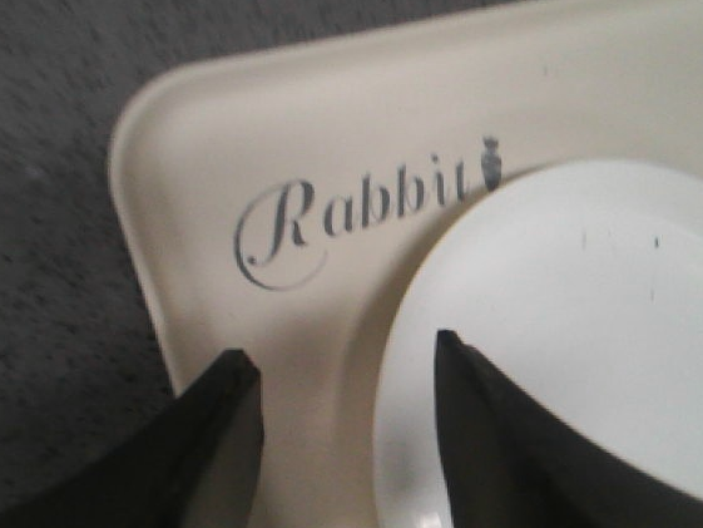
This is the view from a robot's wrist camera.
Does the spot at <246, 80> fall at a range of less than 40 cm from the camera?
[A] No
[B] Yes
Answer:
B
depth of the spot at <48, 90>
[A] 28.7 cm
[B] 18.5 cm
Answer:
B
Tell me the distance between the camera and the spot at <305, 358>.
[A] 5.0 cm
[B] 18.5 cm
[C] 9.6 cm
[D] 35.8 cm
Answer:
B
Please report the distance between the lens and the spot at <167, 158>.
[A] 40.7 cm
[B] 88.1 cm
[C] 18.8 cm
[D] 190.9 cm
Answer:
C
